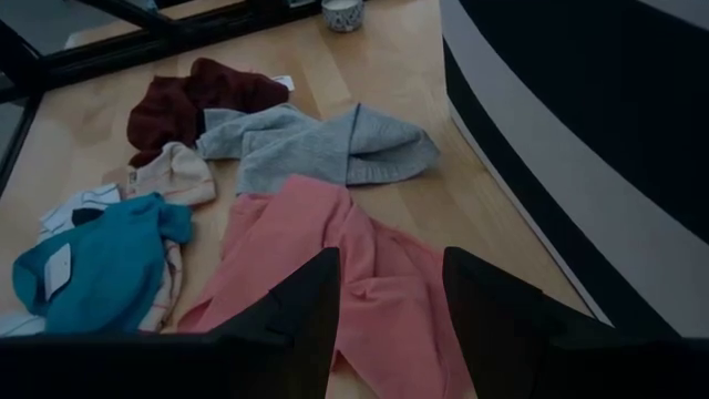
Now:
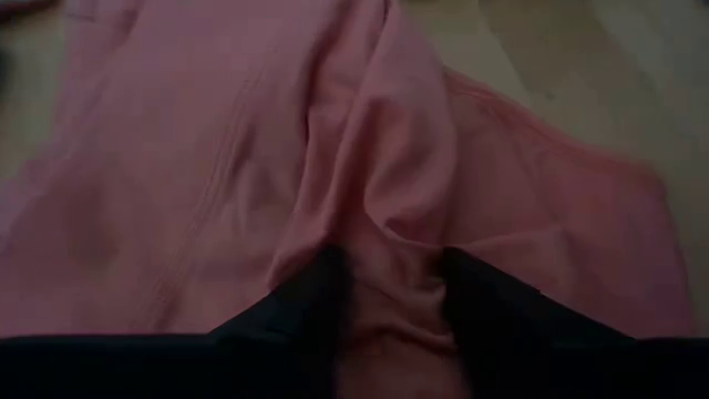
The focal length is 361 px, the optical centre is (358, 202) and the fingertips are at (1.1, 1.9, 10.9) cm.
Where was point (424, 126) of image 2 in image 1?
[361, 242]
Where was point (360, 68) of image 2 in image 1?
[340, 225]
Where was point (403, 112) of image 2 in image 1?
[352, 237]
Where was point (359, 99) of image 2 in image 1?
[339, 235]
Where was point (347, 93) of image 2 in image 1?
[336, 234]
